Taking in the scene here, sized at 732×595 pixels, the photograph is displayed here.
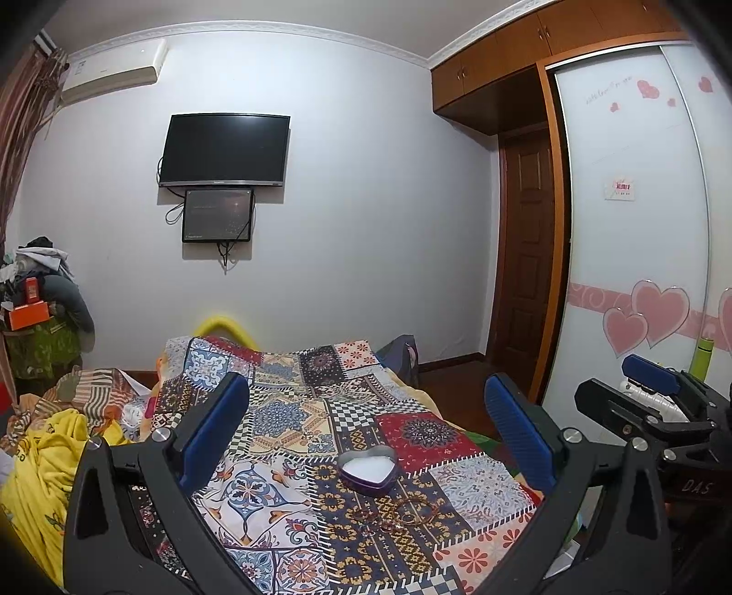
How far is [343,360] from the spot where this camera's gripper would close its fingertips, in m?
0.879

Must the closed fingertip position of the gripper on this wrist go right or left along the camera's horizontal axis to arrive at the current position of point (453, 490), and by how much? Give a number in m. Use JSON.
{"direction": "right", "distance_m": 0.130}

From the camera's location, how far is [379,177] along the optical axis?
67.56 inches

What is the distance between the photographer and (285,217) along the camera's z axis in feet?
5.011

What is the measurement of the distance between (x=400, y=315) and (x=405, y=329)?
0.388ft

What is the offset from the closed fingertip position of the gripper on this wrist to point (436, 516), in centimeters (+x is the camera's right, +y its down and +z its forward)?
(9.7, 27.3, 16.4)

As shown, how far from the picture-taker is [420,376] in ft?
6.831

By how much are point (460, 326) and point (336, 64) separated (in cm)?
221.8

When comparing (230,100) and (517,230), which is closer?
(230,100)

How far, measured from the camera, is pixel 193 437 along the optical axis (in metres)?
0.066

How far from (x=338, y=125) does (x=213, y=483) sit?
6.019ft

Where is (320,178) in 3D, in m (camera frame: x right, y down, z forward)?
(-0.283, -0.699, 1.564)

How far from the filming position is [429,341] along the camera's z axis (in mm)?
2115

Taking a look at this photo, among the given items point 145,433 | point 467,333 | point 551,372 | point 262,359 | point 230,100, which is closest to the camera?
point 145,433

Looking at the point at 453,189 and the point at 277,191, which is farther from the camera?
the point at 453,189

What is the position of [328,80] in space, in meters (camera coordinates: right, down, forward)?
(-0.258, -1.410, 1.442)

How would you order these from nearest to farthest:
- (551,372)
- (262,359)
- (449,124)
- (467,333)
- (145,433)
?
(145,433), (262,359), (551,372), (449,124), (467,333)

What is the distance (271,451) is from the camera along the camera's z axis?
1.396 feet

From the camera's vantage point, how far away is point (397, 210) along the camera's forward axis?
5.929ft

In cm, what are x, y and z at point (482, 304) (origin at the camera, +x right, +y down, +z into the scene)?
(99.2, 7.6, 228.7)

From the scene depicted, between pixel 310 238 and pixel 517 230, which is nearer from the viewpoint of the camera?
pixel 310 238

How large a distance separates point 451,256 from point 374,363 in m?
1.346

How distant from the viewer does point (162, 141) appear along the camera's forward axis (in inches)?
44.14

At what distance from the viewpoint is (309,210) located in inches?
62.11

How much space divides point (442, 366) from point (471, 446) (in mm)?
1848

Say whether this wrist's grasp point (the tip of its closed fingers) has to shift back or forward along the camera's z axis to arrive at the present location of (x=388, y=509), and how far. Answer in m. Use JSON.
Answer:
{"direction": "forward", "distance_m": 0.190}

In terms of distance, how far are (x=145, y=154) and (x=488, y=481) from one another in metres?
1.996
